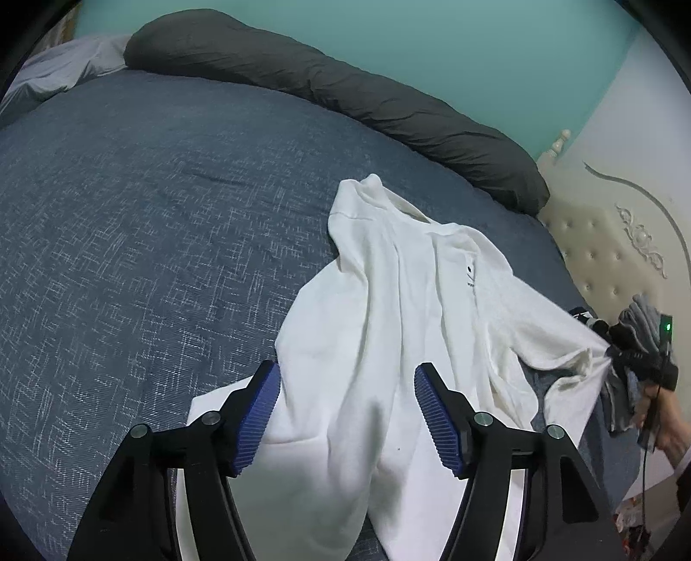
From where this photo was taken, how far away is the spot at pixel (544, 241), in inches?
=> The camera is 36.3 inches from the spot at pixel (544, 241).
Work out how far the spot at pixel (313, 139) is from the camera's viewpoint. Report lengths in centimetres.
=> 49.2 centimetres.
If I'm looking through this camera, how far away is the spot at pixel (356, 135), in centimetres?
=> Its depth is about 62.7 centimetres.
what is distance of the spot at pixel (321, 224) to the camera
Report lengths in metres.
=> Maybe 0.324 metres.
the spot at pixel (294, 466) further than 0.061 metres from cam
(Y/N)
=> Y.
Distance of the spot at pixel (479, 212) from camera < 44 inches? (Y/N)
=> Y.
